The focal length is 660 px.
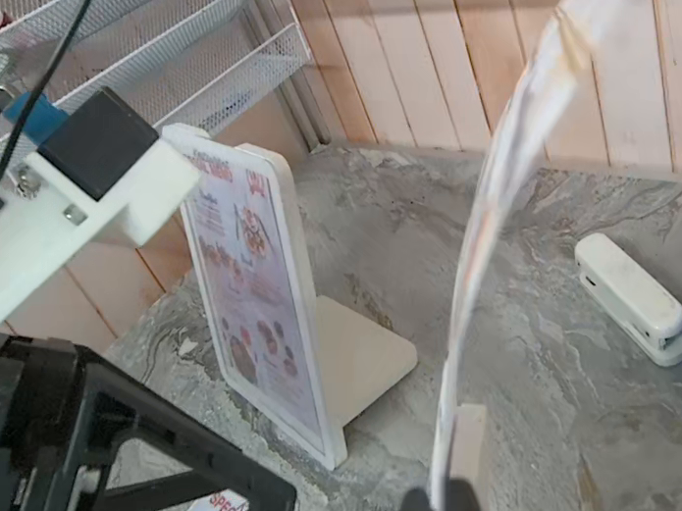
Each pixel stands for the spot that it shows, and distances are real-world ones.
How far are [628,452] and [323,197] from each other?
0.475 m

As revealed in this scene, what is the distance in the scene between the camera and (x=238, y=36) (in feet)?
2.371

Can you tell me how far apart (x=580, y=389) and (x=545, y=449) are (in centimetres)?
4.8

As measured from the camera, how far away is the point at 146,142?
0.243 meters

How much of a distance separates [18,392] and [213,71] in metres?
0.555

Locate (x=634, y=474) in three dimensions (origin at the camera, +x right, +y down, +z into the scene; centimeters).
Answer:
(18.0, 12.3, 40.1)

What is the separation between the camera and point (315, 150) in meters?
0.898

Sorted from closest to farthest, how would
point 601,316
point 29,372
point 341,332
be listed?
point 29,372 → point 601,316 → point 341,332

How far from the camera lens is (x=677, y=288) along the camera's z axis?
18.77 inches

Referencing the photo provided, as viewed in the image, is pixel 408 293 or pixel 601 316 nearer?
pixel 601 316

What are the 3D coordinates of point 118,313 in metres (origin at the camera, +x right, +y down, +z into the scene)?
(-0.236, 0.051, 0.787)

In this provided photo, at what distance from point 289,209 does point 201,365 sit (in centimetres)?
29.3

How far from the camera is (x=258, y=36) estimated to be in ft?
2.418

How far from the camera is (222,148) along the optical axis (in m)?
0.457

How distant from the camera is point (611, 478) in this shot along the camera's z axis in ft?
1.333

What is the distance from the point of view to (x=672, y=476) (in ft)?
1.277

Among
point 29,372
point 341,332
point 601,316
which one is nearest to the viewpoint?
point 29,372

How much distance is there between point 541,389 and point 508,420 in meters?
0.032

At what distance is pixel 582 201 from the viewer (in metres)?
0.593

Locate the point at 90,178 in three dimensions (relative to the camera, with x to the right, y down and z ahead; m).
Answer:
(-0.082, -0.026, 0.235)

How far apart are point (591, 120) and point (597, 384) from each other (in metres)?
0.280
